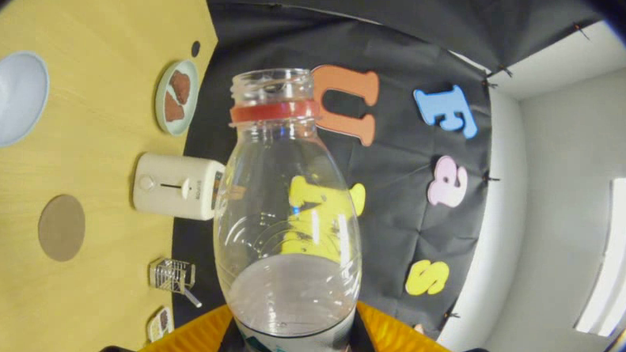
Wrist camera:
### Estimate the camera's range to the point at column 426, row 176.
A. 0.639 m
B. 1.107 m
B

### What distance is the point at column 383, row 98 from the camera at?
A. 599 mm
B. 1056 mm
B

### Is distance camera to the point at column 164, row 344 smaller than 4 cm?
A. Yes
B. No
B

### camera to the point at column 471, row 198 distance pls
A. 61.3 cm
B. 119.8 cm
B

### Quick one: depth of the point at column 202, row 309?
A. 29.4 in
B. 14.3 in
A

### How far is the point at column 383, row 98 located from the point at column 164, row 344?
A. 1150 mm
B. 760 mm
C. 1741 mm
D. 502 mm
A

